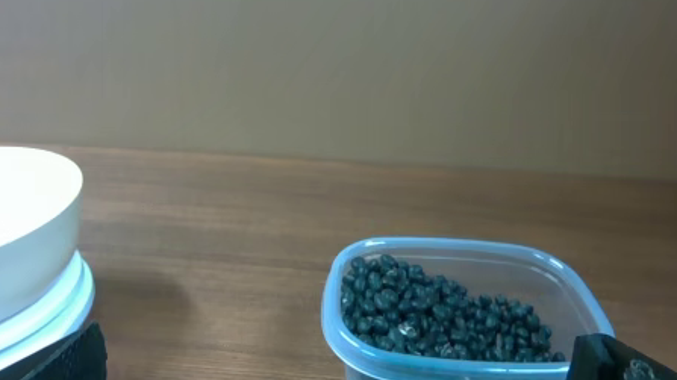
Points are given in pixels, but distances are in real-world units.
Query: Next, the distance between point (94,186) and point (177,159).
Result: Approximately 10.7cm.
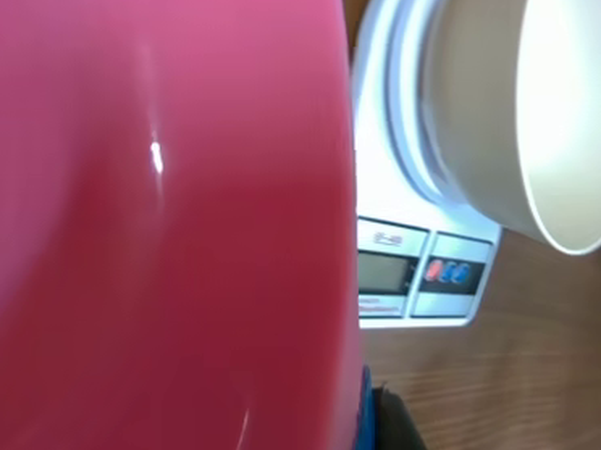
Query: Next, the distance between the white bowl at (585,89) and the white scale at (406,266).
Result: Approximately 15.7cm.
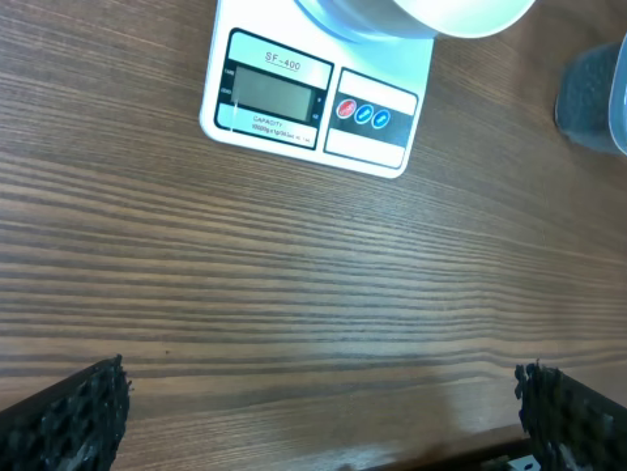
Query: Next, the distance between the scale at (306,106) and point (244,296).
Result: Approximately 13.0cm.
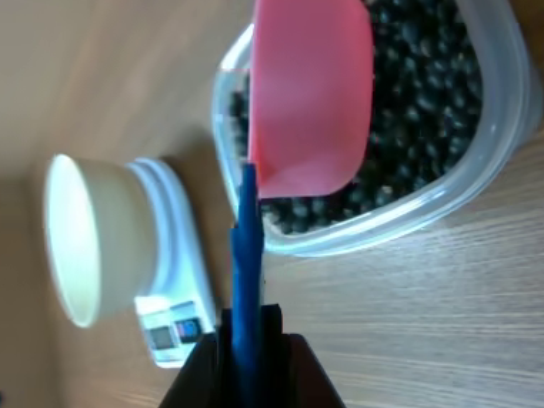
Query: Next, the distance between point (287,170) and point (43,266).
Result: Approximately 109.3cm.
